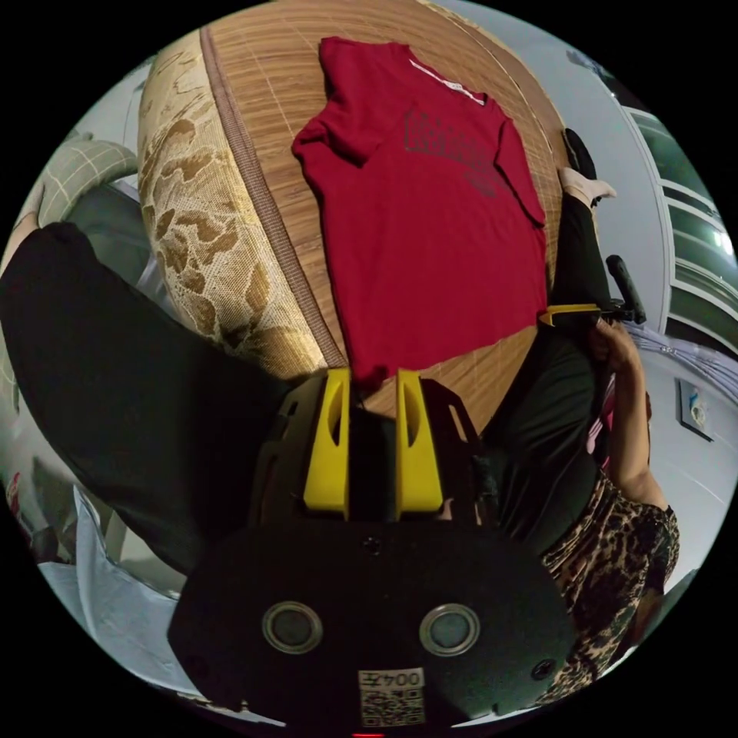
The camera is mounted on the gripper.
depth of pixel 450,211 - 20.1 cm.
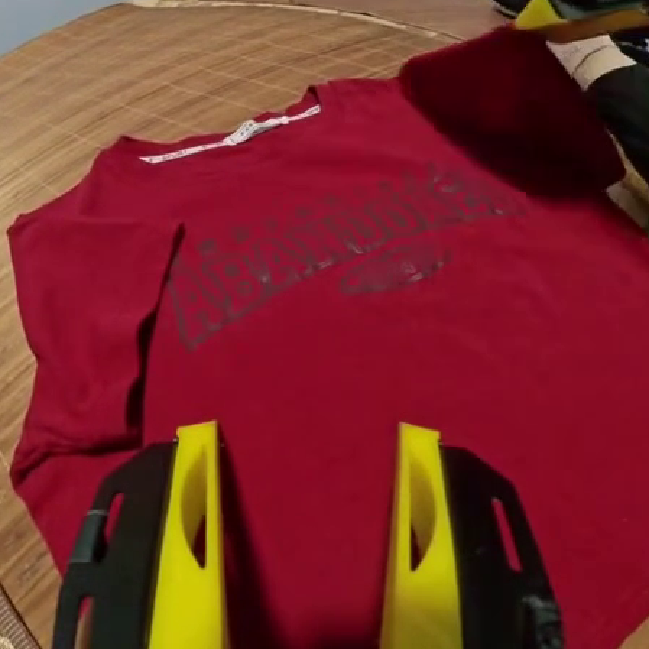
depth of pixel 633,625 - 12.6 cm.
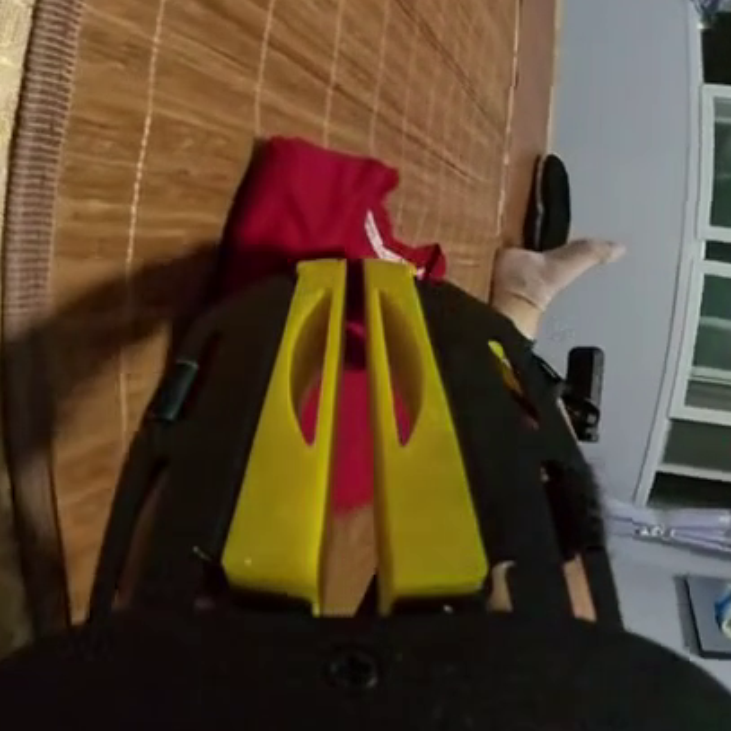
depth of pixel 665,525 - 215.8 cm.
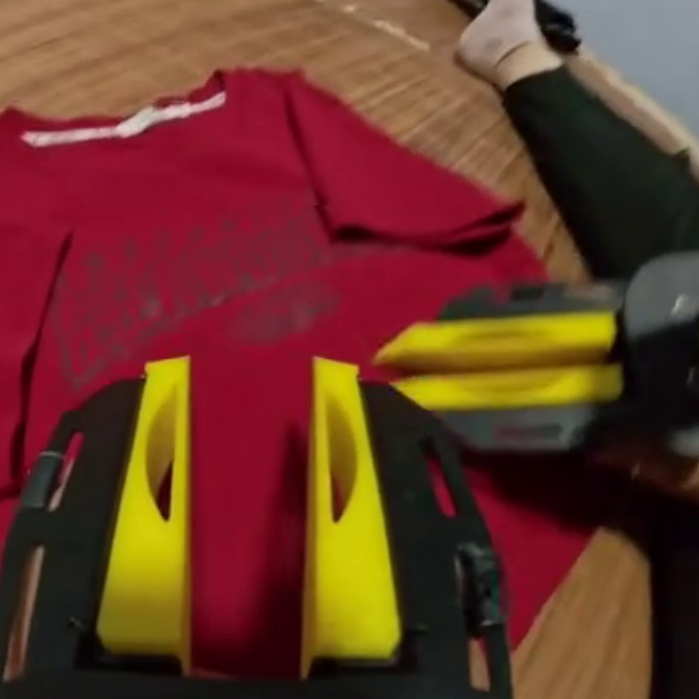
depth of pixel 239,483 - 21.1 cm.
